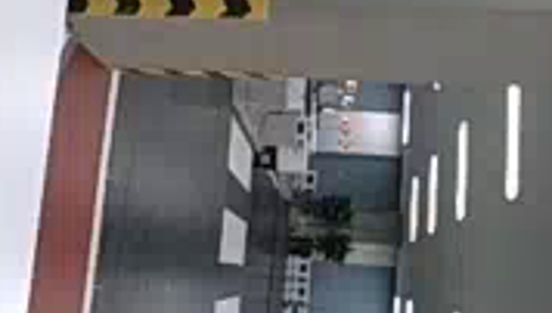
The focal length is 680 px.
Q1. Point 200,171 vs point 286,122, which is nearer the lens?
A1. Point 200,171.

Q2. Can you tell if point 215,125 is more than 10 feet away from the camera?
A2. Yes.

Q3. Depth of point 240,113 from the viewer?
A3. ~23.6 feet.

